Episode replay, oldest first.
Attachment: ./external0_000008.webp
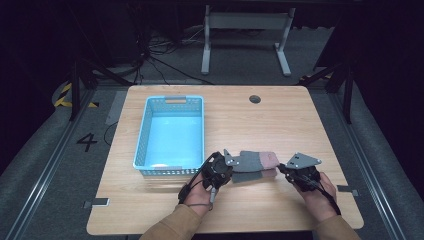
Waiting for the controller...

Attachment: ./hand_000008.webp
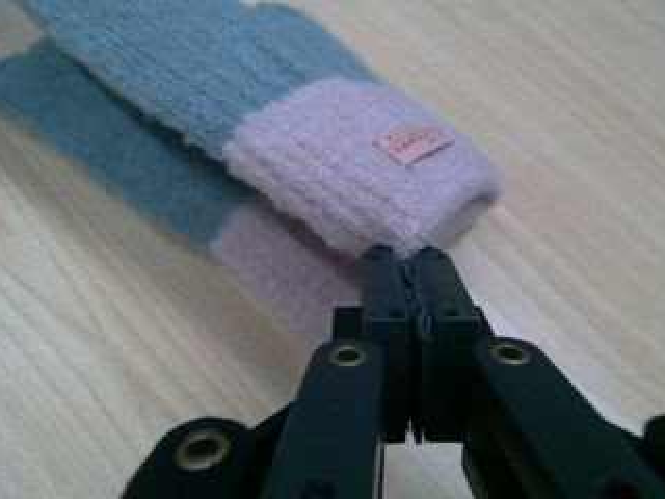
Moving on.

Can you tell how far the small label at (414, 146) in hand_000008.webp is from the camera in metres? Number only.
0.124
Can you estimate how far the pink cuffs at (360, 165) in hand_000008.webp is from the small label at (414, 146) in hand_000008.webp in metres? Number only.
0.019
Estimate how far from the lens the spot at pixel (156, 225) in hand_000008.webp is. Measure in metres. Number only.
0.143
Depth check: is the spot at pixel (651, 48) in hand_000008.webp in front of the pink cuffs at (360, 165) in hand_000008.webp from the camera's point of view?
No
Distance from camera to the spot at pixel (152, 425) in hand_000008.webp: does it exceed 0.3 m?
No
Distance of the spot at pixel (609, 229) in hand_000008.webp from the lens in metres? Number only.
0.187
